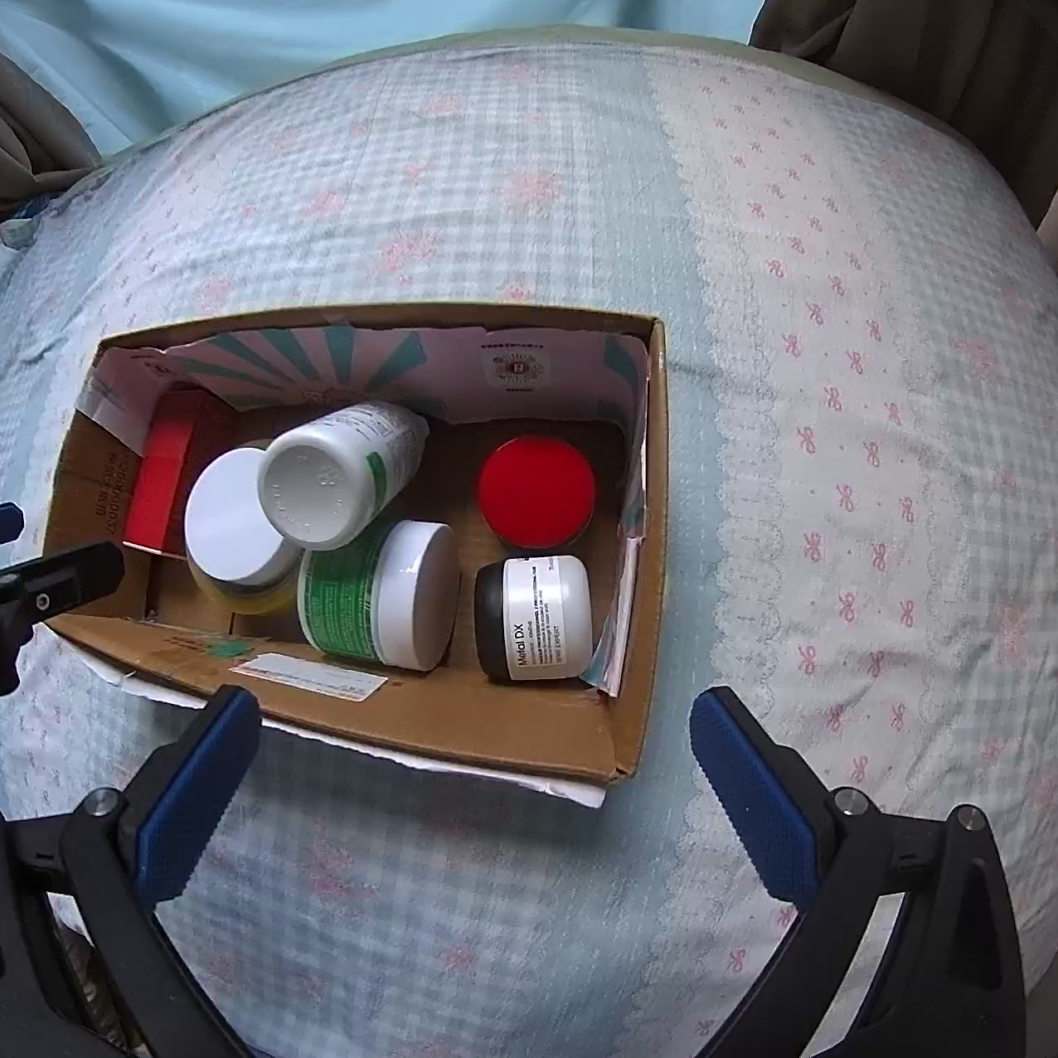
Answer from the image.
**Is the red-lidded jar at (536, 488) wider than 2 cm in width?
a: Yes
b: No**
a

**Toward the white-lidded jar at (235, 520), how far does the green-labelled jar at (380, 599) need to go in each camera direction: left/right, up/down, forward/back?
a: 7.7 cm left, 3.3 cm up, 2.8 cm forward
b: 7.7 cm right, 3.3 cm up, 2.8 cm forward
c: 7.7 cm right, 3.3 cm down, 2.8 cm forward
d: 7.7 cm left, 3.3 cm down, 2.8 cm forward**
a

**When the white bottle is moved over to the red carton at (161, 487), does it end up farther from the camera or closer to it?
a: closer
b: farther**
b

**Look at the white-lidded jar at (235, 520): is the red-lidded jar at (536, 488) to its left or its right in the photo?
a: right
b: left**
a

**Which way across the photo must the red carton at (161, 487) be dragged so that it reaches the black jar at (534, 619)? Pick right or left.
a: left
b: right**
b

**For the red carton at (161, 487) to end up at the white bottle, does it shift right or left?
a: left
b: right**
b

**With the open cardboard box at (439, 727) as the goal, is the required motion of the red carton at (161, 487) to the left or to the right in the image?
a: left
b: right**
b

